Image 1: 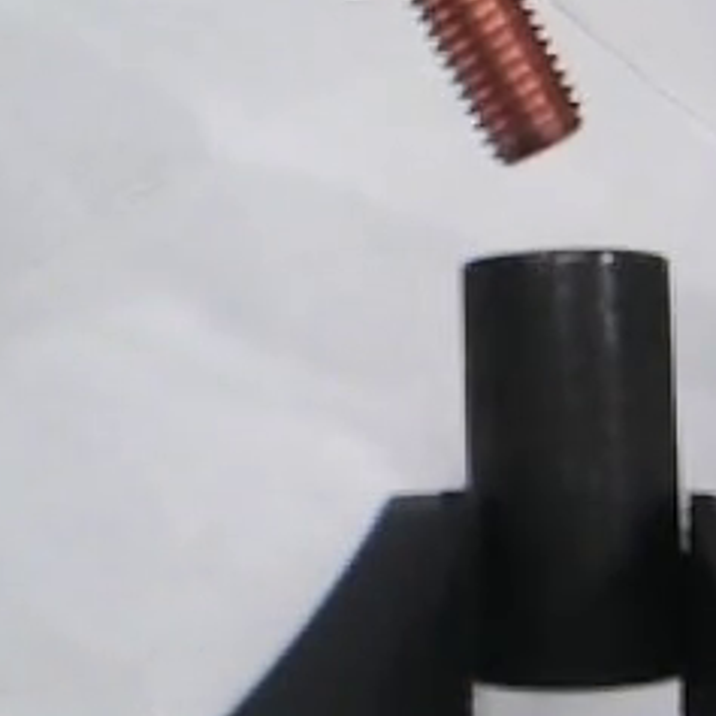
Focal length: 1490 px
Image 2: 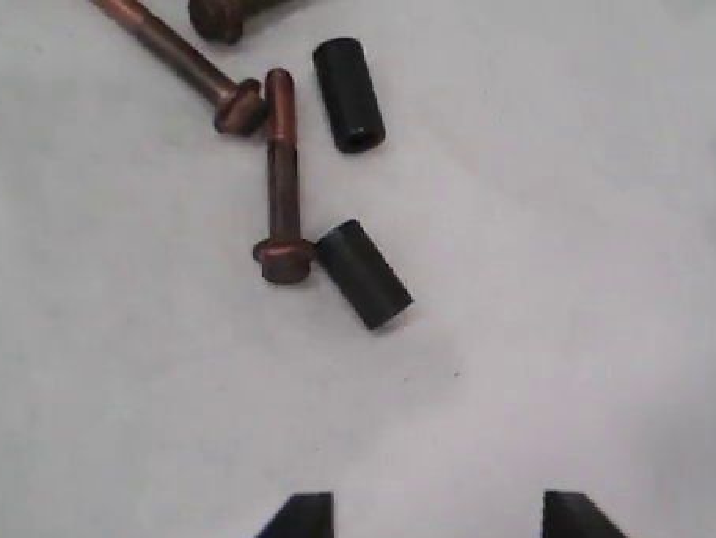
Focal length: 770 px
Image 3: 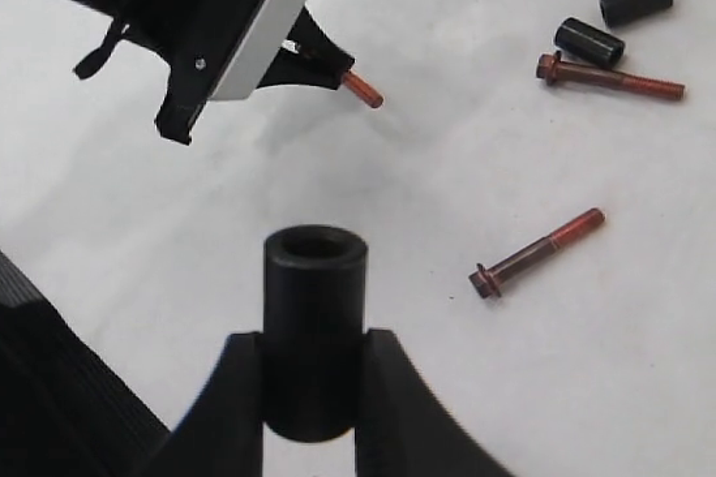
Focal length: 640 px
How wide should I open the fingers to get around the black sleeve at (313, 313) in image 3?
1.7cm

